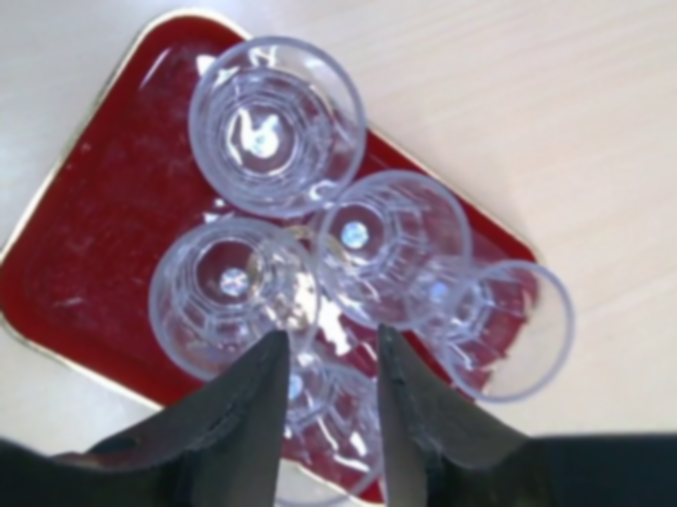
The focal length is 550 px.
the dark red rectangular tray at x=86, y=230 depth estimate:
247 mm
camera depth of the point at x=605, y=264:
321 mm
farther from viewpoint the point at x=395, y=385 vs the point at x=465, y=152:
the point at x=465, y=152
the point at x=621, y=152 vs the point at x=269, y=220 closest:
the point at x=269, y=220
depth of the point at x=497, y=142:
292 mm
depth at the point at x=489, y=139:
291 mm
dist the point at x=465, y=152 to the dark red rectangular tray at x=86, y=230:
188 mm
